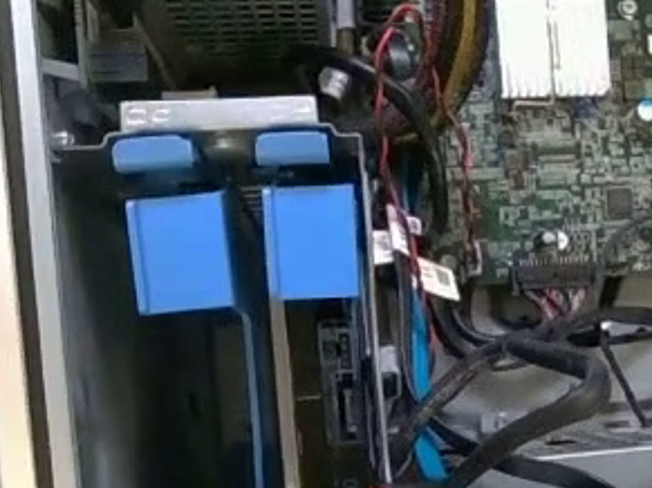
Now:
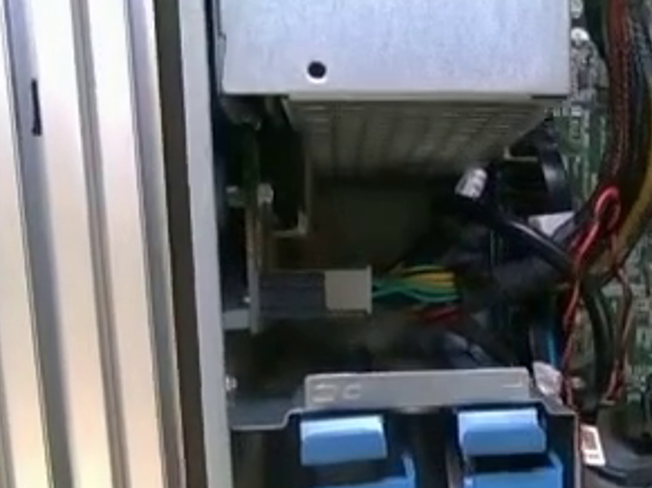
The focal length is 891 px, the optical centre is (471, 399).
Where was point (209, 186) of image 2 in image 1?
out of view
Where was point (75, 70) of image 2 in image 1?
out of view
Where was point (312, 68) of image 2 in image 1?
out of view
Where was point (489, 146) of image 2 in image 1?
out of view
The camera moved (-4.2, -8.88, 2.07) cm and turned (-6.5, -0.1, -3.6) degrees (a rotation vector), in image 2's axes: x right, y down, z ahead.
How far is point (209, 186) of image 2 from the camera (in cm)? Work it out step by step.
Match in image 1: out of view, so can't triangulate
Estimated depth ≈ 15.1 cm
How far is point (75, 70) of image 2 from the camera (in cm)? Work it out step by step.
Match in image 1: out of view, so can't triangulate
Estimated depth ≈ 29.8 cm
